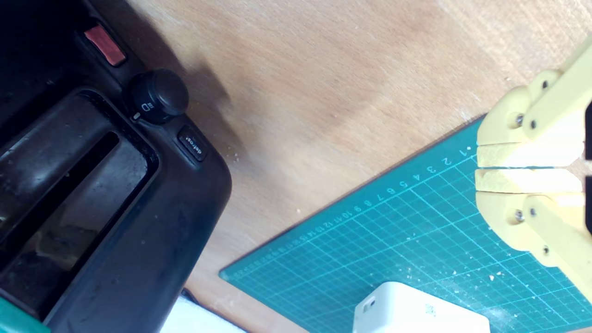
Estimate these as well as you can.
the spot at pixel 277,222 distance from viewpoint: 0.414 m.
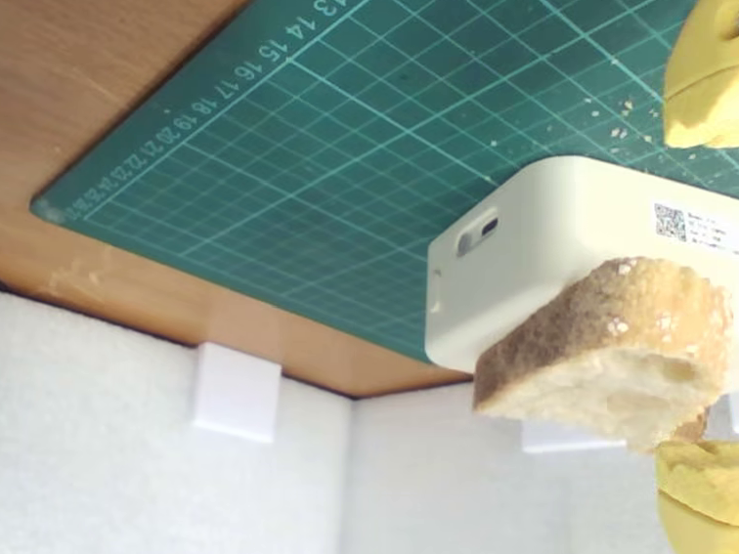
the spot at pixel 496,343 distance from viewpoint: 0.325 m.
